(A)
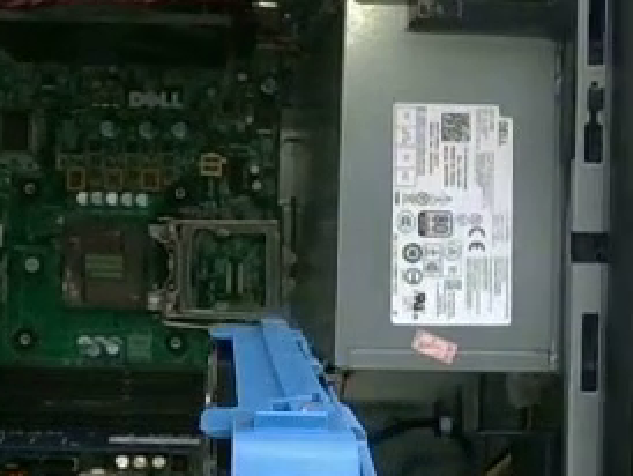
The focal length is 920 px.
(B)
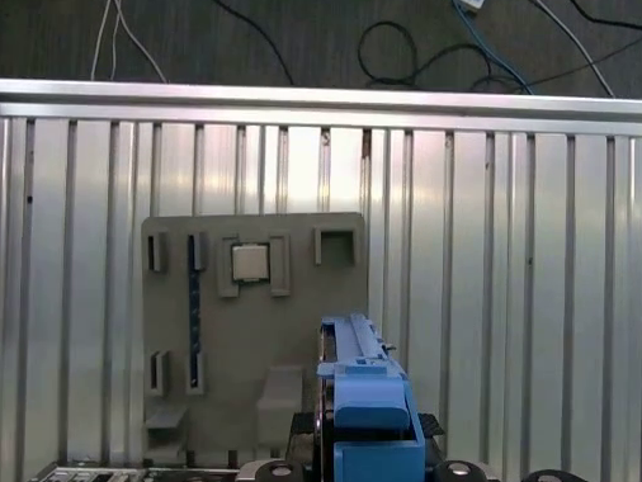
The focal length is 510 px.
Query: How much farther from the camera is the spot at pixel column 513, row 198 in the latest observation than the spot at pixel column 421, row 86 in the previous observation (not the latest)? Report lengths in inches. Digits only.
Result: 6.3
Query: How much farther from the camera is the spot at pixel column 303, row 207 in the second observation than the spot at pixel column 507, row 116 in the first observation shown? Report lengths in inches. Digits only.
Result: 6.0
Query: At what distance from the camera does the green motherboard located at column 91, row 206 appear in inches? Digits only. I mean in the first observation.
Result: 17.6
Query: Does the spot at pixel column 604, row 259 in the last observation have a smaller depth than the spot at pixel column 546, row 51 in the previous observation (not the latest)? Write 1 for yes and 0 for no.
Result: 0
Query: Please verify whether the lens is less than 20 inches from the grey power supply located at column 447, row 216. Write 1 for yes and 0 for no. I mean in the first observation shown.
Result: 1
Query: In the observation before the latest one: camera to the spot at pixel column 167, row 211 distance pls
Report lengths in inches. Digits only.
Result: 17.8
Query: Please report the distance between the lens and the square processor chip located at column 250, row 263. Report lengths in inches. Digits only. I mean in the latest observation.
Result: 18.2
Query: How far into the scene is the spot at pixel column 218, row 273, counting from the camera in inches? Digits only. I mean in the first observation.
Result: 17.9
